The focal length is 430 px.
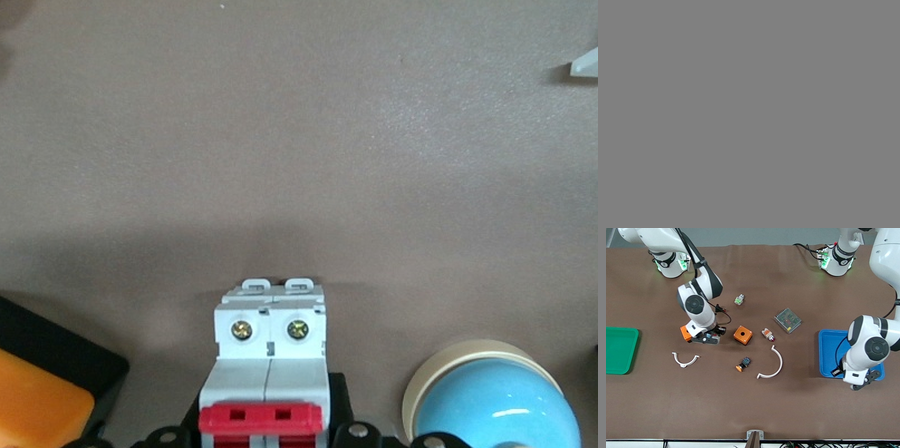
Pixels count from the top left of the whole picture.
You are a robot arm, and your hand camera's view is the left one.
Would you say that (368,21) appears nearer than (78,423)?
No

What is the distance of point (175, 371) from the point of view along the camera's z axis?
0.183 m

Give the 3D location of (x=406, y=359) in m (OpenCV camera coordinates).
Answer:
(0.045, 0.057, 0.177)

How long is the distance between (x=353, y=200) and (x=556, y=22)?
10.1cm

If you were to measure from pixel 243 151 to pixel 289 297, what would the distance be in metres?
0.061

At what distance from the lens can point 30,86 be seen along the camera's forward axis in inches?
6.91

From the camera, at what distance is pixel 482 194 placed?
170 mm

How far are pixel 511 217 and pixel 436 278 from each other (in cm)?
3.8

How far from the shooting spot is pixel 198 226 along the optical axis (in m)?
0.177

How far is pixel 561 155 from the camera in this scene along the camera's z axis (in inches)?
6.60

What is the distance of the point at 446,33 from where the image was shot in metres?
0.166

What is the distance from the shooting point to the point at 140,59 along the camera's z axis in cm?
17.3

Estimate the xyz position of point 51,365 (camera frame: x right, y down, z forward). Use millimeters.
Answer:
(-92, 53, 158)

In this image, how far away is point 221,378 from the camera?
0.125m

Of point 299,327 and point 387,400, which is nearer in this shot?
point 299,327

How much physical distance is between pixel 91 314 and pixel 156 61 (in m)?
0.108

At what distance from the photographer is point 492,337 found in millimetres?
175

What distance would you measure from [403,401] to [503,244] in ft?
0.249

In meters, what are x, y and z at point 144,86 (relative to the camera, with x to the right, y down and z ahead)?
(-0.061, -0.055, 0.173)

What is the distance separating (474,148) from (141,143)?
13.3 cm

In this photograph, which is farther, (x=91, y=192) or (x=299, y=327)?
(x=91, y=192)
